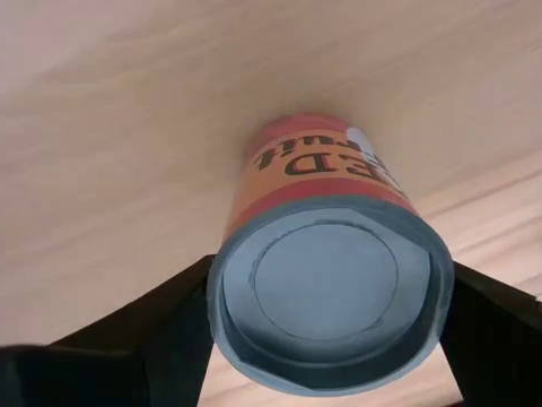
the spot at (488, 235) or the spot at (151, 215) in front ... The spot at (151, 215).
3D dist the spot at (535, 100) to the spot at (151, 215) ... 7.6 inches.
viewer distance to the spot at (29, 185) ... 6.9 inches.
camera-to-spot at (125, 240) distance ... 7.5 inches.
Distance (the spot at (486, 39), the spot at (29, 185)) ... 8.5 inches.
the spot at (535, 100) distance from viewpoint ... 6.6 inches.
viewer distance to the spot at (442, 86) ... 6.5 inches.
